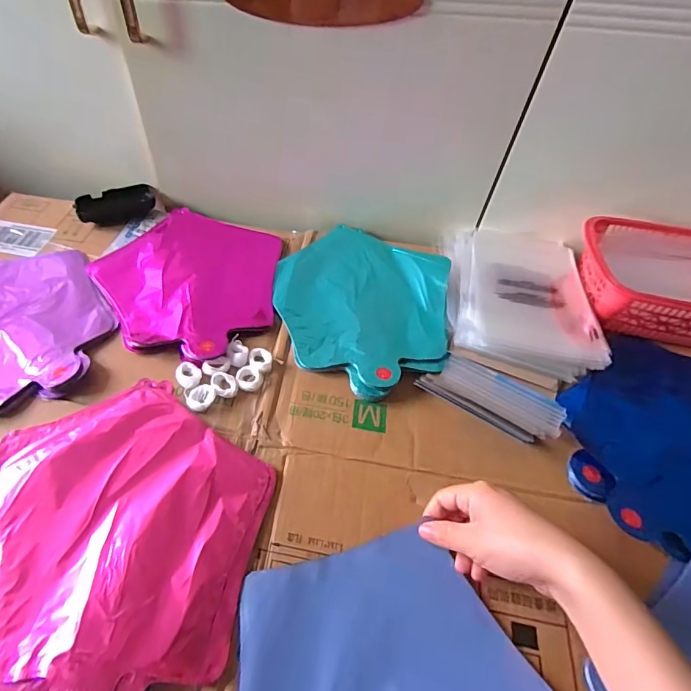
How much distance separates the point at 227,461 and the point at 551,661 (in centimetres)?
29.5

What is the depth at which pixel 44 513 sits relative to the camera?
376 mm

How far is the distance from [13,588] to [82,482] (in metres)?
0.090

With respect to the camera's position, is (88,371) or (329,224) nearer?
(88,371)

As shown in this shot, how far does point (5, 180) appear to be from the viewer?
89.7 cm

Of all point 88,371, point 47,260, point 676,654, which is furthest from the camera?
point 47,260

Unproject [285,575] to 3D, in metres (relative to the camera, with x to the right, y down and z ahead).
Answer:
(-0.052, 0.188, 0.379)

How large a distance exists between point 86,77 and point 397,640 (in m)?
1.209

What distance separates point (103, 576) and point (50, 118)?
1038 millimetres

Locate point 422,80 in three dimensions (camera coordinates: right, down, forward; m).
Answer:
(0.107, -0.381, 0.651)

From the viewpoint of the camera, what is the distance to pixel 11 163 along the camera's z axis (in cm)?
89.8

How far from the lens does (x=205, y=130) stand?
0.577 meters

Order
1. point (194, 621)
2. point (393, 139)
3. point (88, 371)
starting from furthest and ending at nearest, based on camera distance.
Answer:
point (393, 139), point (88, 371), point (194, 621)

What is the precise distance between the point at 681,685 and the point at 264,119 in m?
0.669

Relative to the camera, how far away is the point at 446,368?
507 millimetres

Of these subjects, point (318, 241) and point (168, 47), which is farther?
point (318, 241)

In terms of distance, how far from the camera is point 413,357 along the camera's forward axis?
1.669 feet

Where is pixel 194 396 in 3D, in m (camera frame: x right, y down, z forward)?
(-0.160, 0.052, 0.459)

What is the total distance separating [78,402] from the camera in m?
0.446

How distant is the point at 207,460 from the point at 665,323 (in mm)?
510

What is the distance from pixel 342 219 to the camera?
0.694m

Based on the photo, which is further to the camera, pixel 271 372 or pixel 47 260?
pixel 47 260

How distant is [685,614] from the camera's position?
1.334 ft
